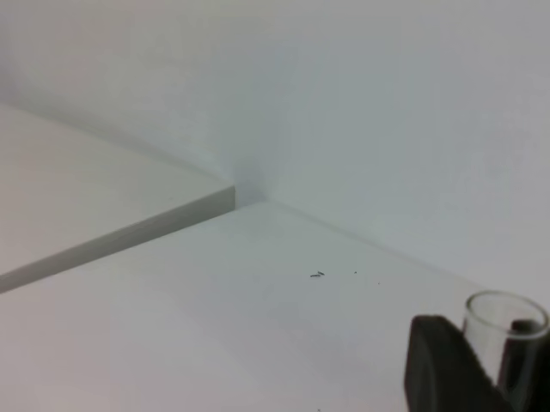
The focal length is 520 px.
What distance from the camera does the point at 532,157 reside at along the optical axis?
0.34 m

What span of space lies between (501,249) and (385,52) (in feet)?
0.55

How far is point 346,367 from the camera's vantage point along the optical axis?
309mm

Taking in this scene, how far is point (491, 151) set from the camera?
0.36 meters

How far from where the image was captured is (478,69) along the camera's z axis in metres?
0.35

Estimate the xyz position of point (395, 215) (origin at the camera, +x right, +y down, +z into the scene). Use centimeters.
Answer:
(10.6, -0.4, 42.8)

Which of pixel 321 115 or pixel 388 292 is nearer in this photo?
pixel 388 292

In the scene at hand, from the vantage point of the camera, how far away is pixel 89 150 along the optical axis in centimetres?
65.4

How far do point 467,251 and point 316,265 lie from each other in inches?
4.46

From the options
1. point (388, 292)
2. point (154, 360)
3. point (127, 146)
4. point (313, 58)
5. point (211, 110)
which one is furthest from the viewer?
point (127, 146)

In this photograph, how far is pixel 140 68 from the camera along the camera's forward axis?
0.62 m

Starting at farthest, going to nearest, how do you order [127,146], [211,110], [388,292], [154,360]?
1. [127,146]
2. [211,110]
3. [388,292]
4. [154,360]

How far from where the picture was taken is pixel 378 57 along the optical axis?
401mm

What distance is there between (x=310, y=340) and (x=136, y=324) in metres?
0.12

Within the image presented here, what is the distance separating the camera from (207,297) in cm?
37.5

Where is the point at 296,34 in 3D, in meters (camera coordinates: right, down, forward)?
(0.026, -0.159, 0.448)

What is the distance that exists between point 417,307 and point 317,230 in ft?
0.43

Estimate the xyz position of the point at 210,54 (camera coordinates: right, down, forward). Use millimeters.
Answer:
(-55, -168, 528)

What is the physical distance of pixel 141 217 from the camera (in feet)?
1.62

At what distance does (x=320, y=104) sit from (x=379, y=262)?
0.14 meters

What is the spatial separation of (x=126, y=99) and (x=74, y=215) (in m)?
0.22

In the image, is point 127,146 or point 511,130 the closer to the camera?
point 511,130
